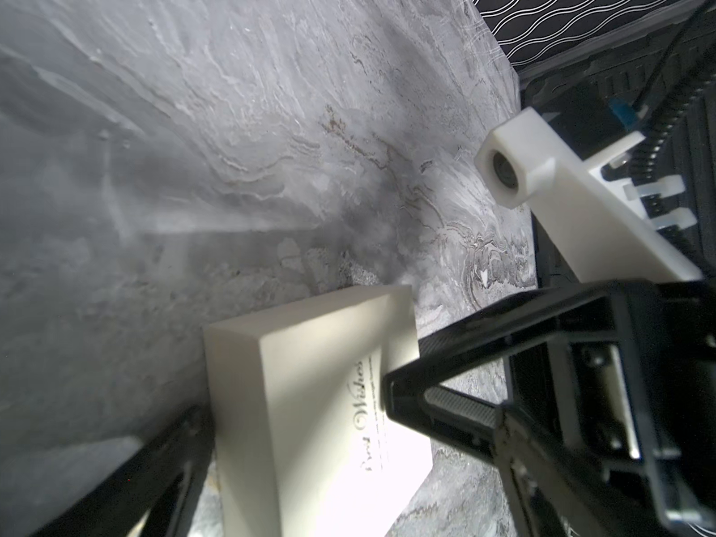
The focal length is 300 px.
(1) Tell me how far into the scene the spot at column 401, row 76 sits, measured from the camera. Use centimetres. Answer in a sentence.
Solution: The spot at column 401, row 76 lies at roughly 22.0 cm from the camera.
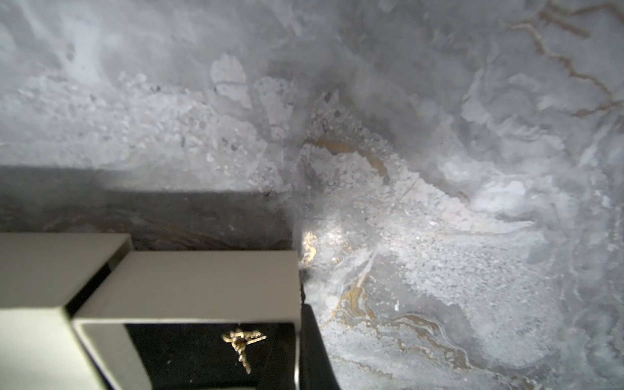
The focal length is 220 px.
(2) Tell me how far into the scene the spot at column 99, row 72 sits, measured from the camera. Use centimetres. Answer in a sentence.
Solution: The spot at column 99, row 72 lies at roughly 6.9 cm from the camera.
